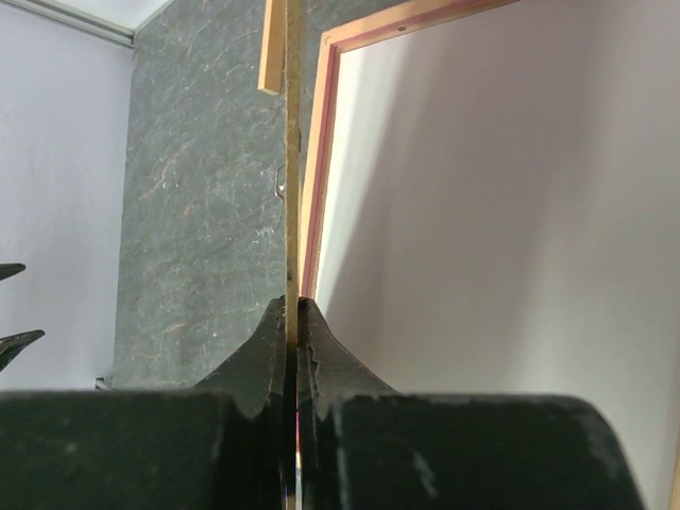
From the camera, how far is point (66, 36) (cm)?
85.6

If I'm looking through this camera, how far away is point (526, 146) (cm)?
33.9

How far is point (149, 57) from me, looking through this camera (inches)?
32.2

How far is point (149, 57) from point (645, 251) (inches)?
32.9

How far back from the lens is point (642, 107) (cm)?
29.2

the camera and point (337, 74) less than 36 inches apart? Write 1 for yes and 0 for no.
1

